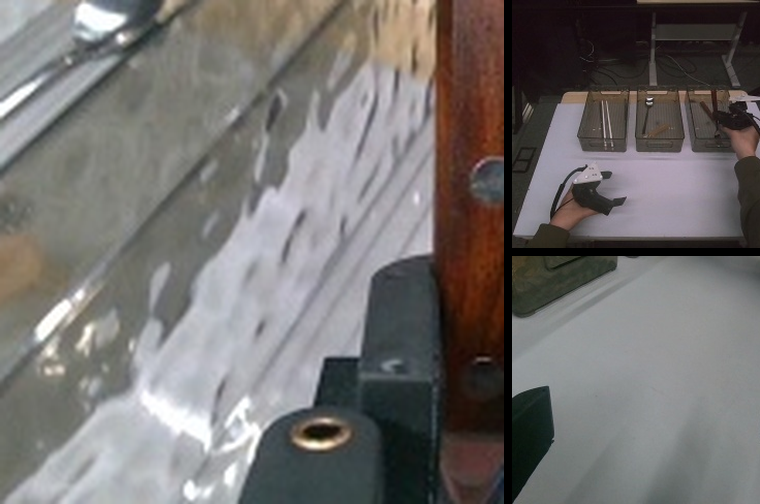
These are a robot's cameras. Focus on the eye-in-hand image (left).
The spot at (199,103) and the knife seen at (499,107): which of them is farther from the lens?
the spot at (199,103)
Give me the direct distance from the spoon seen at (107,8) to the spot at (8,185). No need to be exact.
0.17 meters
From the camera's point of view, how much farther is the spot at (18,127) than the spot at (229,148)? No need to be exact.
0.13 meters
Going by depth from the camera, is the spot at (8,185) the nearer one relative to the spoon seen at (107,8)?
yes
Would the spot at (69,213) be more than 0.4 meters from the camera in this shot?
no
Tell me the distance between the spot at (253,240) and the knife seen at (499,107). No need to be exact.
0.12 meters
